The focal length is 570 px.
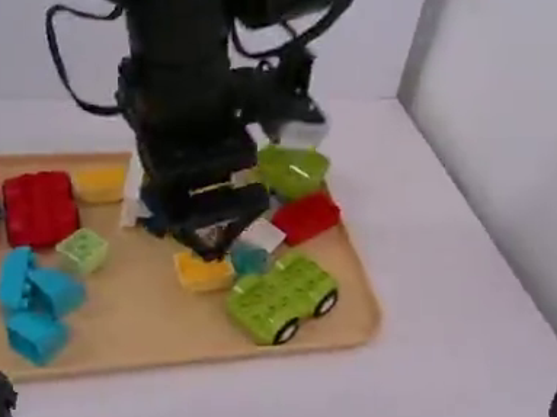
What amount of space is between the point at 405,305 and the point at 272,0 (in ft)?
1.07

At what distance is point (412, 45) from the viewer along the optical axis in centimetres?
81.2

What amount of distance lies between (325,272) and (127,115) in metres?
0.23

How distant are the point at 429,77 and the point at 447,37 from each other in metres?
0.06

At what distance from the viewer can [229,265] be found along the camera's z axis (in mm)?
510

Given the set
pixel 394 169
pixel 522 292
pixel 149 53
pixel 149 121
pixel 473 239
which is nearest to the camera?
pixel 149 53

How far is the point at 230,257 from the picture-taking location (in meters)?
0.52

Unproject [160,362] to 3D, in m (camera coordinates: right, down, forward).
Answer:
(-0.091, 0.119, 0.446)

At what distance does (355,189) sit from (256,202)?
0.31 metres

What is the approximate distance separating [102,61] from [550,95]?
0.51m

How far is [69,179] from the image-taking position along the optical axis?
56.4 cm

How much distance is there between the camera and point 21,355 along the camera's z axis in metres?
0.44

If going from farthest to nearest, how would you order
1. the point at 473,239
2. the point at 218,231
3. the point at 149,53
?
the point at 473,239
the point at 218,231
the point at 149,53

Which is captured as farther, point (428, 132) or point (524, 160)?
point (428, 132)

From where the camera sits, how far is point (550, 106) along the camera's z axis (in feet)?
1.84

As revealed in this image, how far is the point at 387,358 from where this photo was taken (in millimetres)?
485

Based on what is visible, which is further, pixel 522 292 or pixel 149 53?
pixel 522 292

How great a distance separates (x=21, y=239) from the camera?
500mm

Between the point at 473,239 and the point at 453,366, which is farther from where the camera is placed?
the point at 473,239

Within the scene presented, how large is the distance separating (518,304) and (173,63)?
1.368 ft

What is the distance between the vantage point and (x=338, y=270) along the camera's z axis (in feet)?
1.80

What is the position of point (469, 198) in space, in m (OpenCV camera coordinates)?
(0.236, -0.013, 0.703)

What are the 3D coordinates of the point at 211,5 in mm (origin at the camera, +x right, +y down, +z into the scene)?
(-35, -106, 293)
